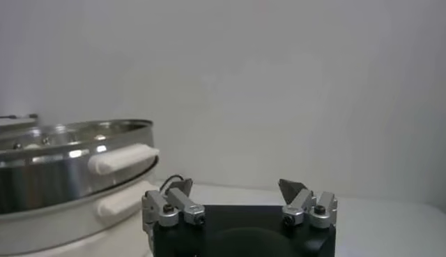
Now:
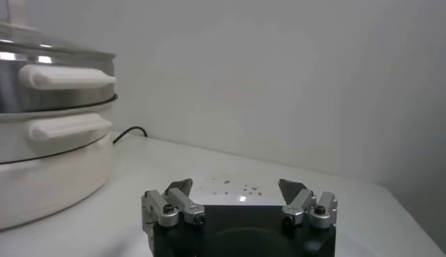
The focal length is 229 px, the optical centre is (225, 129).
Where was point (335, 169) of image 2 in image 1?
[376, 191]
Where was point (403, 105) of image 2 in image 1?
[436, 118]
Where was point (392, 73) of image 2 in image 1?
[416, 90]
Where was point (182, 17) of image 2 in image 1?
[201, 71]
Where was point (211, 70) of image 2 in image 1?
[235, 112]
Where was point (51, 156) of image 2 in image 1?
[114, 225]
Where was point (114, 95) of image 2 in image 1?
[156, 157]
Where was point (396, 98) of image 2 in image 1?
[426, 113]
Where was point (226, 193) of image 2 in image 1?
hidden
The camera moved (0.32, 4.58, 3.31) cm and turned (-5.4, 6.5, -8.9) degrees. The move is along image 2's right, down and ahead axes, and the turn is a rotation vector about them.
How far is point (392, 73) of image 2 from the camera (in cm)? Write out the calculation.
Same point in image 1: (416, 90)
Lens distortion: small
With the camera's turn undone = (416, 90) rotated by (5.4, -6.5, 8.9) degrees = (383, 98)
Disparity in y = 98 - 73 = 25 px
Pixels from centre = 98 - 129 = -31 px
Depth = (focal length * move down - pixels from centre * move ahead) / disparity = (229 * 4.58 - (-31) * 3.31) / 25 = (1048.82 - (-102.61)) / 25 = 1151.43 / 25 = 46.1 cm
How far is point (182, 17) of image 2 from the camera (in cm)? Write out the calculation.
Same point in image 1: (201, 71)
Lens distortion: small
With the camera's turn undone = (201, 71) rotated by (5.4, -6.5, 8.9) degrees = (185, 41)
Disparity in y = 41 - 17 = 24 px
Pixels from centre = 41 - 129 = -88 px
Depth = (focal length * move down - pixels from centre * move ahead) / disparity = (229 * 4.58 - (-88) * 3.31) / 24 = (1048.82 - (-291.28)) / 24 = 1340.1 / 24 = 55.8 cm
